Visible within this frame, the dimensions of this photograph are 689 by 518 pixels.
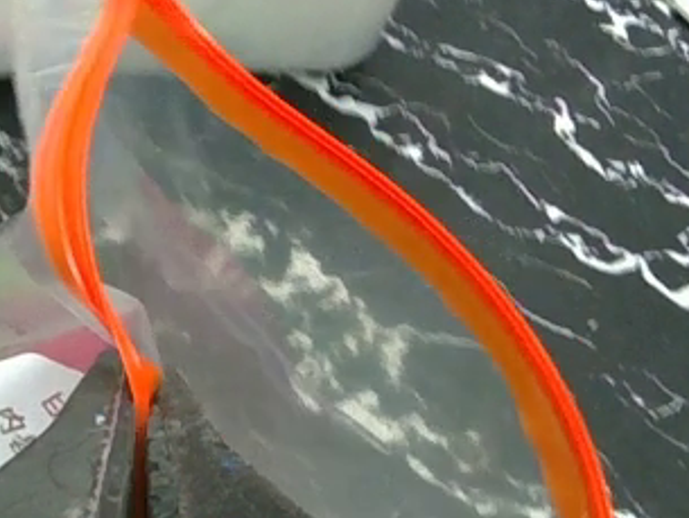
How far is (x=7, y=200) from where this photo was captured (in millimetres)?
411

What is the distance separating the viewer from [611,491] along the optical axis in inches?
15.75

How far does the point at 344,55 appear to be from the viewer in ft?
1.56

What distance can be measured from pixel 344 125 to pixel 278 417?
0.510ft

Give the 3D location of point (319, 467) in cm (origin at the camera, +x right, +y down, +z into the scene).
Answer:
(-1.1, 7.9, 37.7)

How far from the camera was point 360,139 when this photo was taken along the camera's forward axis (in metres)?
0.47

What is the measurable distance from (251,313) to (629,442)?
0.516 ft

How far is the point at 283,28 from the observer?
0.44 meters

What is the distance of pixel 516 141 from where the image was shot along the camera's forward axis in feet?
1.61

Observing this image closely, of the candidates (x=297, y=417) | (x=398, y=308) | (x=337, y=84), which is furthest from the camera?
(x=337, y=84)

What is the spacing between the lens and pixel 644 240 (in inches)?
18.62

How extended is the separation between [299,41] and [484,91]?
103mm

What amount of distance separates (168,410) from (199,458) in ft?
0.06

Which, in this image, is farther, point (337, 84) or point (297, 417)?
point (337, 84)

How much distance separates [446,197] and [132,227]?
14.4 centimetres

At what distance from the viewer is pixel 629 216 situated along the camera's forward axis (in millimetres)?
479

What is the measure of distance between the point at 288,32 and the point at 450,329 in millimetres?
150

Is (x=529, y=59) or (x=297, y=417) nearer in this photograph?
(x=297, y=417)

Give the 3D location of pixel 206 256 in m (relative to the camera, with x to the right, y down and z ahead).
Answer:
(-0.060, -0.001, 0.419)

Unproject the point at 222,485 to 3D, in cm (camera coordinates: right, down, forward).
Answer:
(-1.2, 2.2, 9.6)

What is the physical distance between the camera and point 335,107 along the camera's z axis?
1.570ft

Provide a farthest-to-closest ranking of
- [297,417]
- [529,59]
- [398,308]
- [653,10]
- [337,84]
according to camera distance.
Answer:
[653,10] > [529,59] > [337,84] > [398,308] > [297,417]
